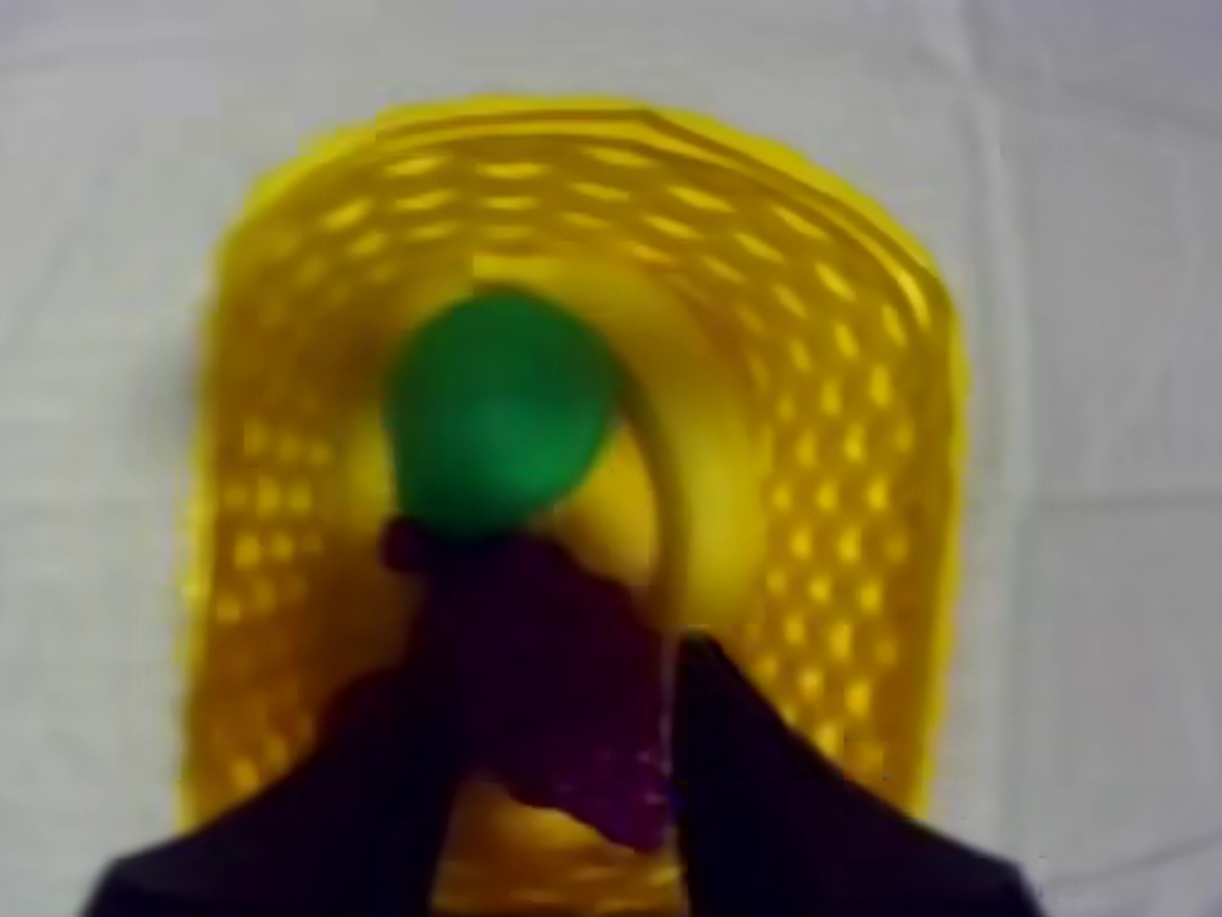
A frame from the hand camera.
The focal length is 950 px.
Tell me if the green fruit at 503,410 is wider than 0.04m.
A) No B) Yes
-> B
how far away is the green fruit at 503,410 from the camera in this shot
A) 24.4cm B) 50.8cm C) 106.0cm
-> A
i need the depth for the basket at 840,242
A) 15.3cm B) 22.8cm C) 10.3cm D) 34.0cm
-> B
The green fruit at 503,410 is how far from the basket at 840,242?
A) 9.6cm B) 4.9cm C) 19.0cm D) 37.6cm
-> A
